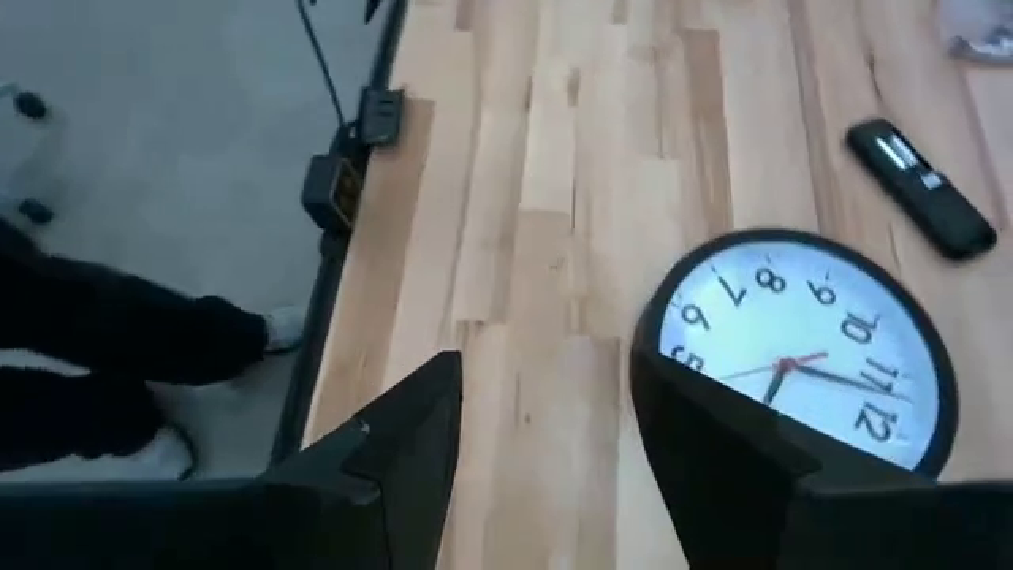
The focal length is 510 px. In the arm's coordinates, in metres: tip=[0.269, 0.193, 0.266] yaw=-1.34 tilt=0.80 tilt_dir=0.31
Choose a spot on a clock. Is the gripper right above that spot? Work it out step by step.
Clock: pixel (779, 314)
Where the gripper would land: (550, 480)
Error right in the picture ≈ 0.169 m
Error up in the picture ≈ 0.110 m
Picture right, in the arm's axes = (cos(yaw), sin(yaw)) = (cos(-1.34), sin(-1.34)) = (0.229, -0.973)
Picture up, in the arm's axes = (-sin(yaw), cos(yaw)) = (0.973, 0.229)
Move = error right × picture right + error up × picture up = 0.169 × (0.229, -0.973) + 0.110 × (0.973, 0.229) = (0.146, -0.139) m
New position = tip + move = (0.269, 0.193) + (0.146, -0.139) = (0.415, 0.054) m
Distance to move = √(0.146² + (-0.139)²) = 0.202 m
Lined up (within 0.02 m)? 0.202 ≥ 0.02, so no
